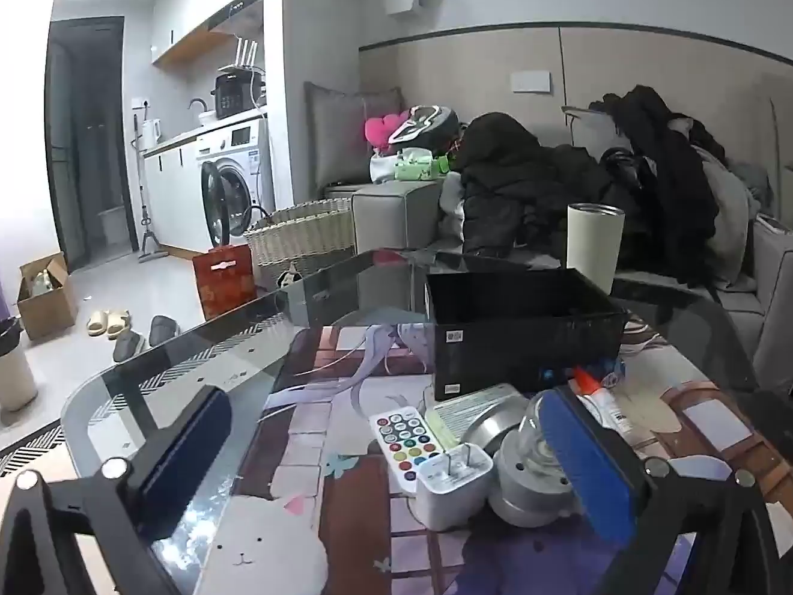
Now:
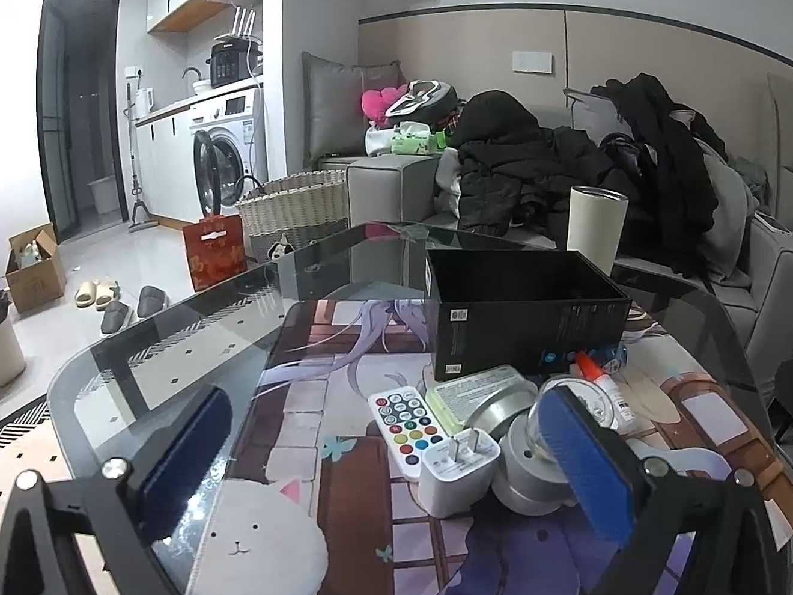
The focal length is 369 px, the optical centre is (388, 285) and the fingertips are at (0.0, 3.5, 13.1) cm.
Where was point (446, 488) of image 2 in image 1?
[440, 501]
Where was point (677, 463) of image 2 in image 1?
[678, 466]
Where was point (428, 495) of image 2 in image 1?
[423, 508]
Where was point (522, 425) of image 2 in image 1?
[514, 439]
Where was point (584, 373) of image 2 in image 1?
[581, 388]
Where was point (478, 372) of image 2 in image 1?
[476, 391]
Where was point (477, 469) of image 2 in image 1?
[470, 482]
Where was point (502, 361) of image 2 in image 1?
[500, 379]
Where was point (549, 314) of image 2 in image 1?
[544, 331]
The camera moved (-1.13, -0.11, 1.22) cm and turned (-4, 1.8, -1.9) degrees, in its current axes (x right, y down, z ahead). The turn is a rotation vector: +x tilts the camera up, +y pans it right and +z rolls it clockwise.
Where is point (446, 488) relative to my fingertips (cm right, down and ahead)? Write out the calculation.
In image 1: (440, 501)
Lens distortion: large, but it mostly cancels out here
Corrected for the turn = (440, 501) rotated by (4, -1.8, 1.9) degrees = (420, 468)
Disparity in x = 420 - 446 = -26 px
Pixels from centre = 420 - 388 = 32 px
Depth = (focal length * move right - pixels from centre * move ahead) / disparity = (369 * (-1.13) - 32 * 1.22) / (-26) = (-416.97 - 39.04) / (-26) = -456.01 / (-26) = 17.5 cm
Right of the camera ~ 3.1 cm
Down from the camera ~ 10.9 cm
Offset = (right, down, depth) - fingertips = (3.1, 10.9, 17.5) - (0.0, 3.5, 13.1) = (3.1, 7.4, 4.4) cm
Between the fingers? no
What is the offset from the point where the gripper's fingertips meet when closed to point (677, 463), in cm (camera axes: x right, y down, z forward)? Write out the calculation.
In image 1: (678, 466)
Lens distortion: too large to triangulate
Depth ~ 18.4 cm
Right of the camera ~ 21.2 cm
Down from the camera ~ 13.1 cm
Offset = (right, down, depth) - fingertips = (21.2, 13.1, 18.4) - (0.0, 3.5, 13.1) = (21.2, 9.6, 5.3) cm
Between the fingers? no
